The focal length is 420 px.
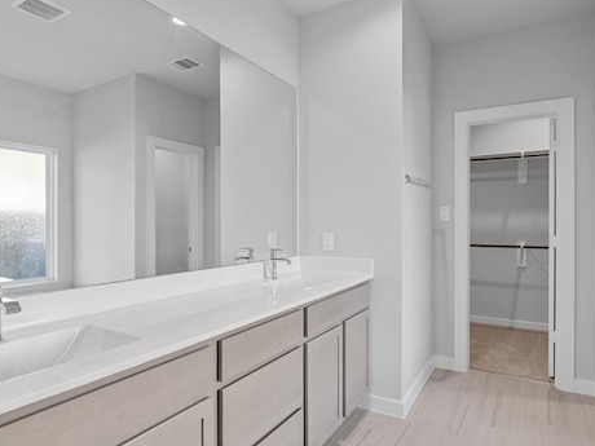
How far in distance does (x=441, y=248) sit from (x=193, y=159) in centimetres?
225

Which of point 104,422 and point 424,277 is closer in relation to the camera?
point 104,422

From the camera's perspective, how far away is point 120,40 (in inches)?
67.0

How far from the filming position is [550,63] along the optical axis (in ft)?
10.3

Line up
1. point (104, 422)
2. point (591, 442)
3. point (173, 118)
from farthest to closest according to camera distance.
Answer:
point (591, 442)
point (173, 118)
point (104, 422)

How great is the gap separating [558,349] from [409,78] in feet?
7.21

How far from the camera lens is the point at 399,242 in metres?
2.60

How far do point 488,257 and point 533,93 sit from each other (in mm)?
2236

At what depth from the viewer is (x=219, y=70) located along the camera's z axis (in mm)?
2199

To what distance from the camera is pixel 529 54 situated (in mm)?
3210

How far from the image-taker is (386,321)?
266 cm

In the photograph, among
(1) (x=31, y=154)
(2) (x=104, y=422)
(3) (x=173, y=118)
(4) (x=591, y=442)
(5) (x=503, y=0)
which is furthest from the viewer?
(5) (x=503, y=0)

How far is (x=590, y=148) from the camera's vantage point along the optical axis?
2.99 metres

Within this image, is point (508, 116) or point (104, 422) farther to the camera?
point (508, 116)

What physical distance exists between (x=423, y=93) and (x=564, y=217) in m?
1.34

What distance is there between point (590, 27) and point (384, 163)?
185 cm

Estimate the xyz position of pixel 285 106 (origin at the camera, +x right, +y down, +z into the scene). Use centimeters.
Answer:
(-9, -78, 280)

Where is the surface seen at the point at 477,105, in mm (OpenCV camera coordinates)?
(1419, -929, 3372)

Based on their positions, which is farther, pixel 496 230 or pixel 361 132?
pixel 496 230

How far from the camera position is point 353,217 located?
2731 mm

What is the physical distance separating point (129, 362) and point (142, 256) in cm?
81

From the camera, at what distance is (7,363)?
1.11 m

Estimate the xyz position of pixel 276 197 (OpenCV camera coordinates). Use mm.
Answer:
(-140, -165, 2671)
